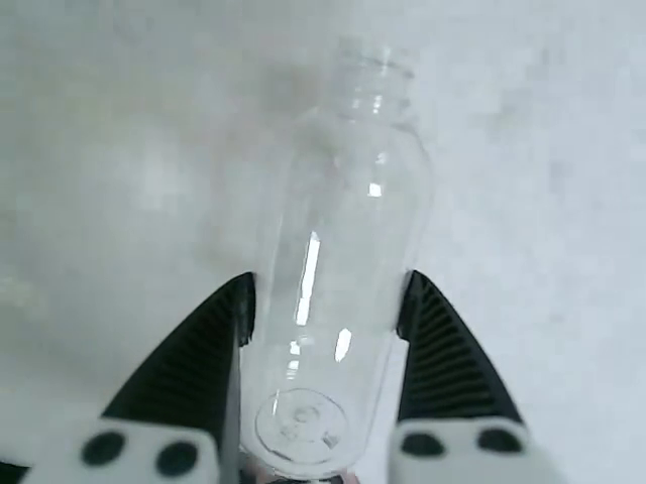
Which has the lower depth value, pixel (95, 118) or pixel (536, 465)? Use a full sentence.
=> For pixel (95, 118) versus pixel (536, 465), closer to the camera is pixel (536, 465).
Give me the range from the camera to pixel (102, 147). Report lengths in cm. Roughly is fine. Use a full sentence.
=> Seen from the camera, pixel (102, 147) lies at a depth of 15 cm.
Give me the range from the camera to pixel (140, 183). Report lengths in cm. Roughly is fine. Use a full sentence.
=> Pixel (140, 183) lies at roughly 16 cm from the camera.
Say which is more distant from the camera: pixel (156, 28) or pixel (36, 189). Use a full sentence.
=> Depth comparison of pixel (156, 28) and pixel (36, 189): the farther is pixel (36, 189).
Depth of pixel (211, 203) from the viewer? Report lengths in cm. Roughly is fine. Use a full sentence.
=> Pixel (211, 203) is at a depth of 16 cm.
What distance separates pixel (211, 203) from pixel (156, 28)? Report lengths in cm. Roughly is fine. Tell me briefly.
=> Straight-line distance, pixel (211, 203) to pixel (156, 28): 6 cm.
